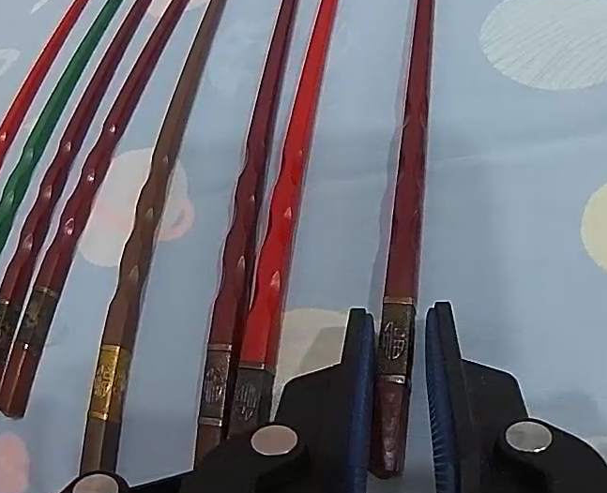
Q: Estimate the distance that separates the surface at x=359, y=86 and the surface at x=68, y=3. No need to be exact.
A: Approx. 7 inches.
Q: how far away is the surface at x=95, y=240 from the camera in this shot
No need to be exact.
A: Approx. 7 inches.
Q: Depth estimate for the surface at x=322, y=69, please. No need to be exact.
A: Approx. 7 inches.
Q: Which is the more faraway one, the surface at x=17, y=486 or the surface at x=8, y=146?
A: The surface at x=8, y=146.
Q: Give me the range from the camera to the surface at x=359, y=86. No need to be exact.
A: Approx. 7 inches.
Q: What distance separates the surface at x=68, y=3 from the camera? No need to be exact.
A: Approx. 10 inches.
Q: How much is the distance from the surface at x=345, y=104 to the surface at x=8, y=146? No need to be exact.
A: Approx. 6 inches.
